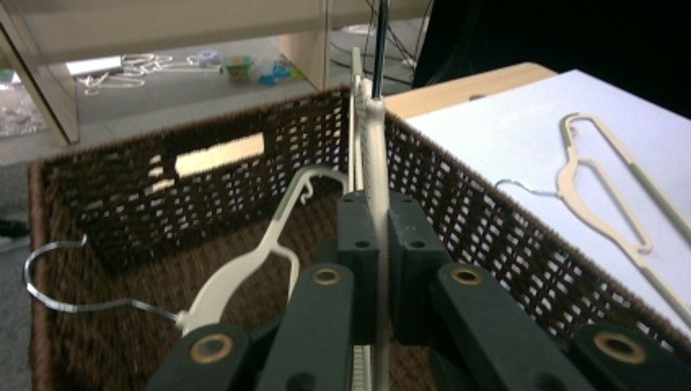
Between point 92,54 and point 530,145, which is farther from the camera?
point 92,54

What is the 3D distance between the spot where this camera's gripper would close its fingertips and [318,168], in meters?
0.25

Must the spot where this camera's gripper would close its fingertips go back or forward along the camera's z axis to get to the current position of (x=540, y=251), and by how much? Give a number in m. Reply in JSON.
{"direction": "forward", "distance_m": 0.101}

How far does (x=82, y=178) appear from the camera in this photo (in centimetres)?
25.2

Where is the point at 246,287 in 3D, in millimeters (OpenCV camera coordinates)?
(-84, 78, 300)

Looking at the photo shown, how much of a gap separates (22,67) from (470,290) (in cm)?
171.2

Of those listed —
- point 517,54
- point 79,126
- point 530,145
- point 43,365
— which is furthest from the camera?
point 79,126

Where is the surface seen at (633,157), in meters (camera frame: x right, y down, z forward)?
(0.402, -0.054, 0.490)

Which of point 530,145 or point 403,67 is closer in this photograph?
point 530,145

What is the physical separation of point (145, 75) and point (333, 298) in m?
2.25

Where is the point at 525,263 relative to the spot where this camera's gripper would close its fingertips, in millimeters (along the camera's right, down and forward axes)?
(107, 36, 114)

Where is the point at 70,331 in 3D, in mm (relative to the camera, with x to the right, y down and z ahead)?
(-140, 69, 179)

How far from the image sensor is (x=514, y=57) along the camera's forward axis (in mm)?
1324

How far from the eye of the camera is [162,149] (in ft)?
0.90

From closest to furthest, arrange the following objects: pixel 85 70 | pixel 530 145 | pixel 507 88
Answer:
1. pixel 530 145
2. pixel 507 88
3. pixel 85 70

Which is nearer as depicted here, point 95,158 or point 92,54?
point 95,158

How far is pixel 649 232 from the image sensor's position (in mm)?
394

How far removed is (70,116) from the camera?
1.51 m

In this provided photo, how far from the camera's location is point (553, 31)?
117.1cm

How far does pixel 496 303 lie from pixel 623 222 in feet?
1.47

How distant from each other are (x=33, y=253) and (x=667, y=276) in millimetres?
514

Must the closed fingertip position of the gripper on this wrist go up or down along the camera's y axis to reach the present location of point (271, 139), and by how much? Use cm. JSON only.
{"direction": "up", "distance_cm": 5.9}

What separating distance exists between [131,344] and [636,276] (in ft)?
1.50

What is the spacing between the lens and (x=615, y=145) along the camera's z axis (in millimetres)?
509

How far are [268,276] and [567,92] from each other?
623 mm

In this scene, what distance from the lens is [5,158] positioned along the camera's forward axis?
52.77 inches

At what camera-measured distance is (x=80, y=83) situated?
181.0cm
